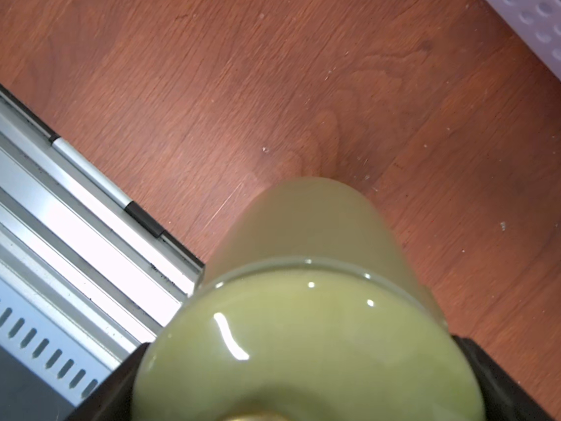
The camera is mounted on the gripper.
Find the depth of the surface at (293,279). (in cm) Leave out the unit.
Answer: 6.9
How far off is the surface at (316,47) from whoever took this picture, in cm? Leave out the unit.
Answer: 20.8
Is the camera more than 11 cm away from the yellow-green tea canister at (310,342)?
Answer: No.
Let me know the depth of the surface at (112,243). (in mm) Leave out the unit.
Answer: 245
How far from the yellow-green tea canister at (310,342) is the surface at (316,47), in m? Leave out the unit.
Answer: 0.188
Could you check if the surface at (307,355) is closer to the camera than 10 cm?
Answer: Yes.
